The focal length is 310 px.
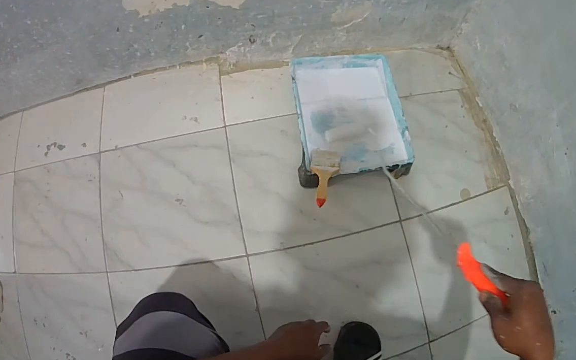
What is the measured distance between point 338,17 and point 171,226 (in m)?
0.747

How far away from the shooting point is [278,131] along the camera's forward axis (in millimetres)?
837

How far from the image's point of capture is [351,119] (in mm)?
811

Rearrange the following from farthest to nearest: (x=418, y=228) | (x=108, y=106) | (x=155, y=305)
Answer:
1. (x=108, y=106)
2. (x=418, y=228)
3. (x=155, y=305)

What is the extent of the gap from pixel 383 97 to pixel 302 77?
237 mm

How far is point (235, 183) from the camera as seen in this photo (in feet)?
2.624

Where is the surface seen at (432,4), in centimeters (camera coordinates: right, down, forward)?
(45.1, -53.3, 78.8)

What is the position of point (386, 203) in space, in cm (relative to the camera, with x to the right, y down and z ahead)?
(25.6, 6.5, 79.4)

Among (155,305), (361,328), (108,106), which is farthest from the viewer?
(108,106)

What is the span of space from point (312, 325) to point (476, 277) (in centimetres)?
30.8

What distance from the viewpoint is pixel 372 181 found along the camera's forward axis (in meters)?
0.801

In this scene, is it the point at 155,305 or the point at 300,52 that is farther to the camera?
the point at 300,52

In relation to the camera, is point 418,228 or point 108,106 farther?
point 108,106

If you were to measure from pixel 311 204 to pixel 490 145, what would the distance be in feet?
1.998

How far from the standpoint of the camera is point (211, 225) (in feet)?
2.533

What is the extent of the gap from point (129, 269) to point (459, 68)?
1190mm

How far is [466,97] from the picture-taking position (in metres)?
0.883

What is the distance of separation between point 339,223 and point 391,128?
11.26 inches

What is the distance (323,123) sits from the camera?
31.77 inches

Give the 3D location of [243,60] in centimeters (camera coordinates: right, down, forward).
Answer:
(-13.7, -35.6, 88.9)

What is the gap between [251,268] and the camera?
0.748 metres

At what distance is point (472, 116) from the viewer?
2.854 ft

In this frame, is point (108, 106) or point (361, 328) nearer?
point (361, 328)
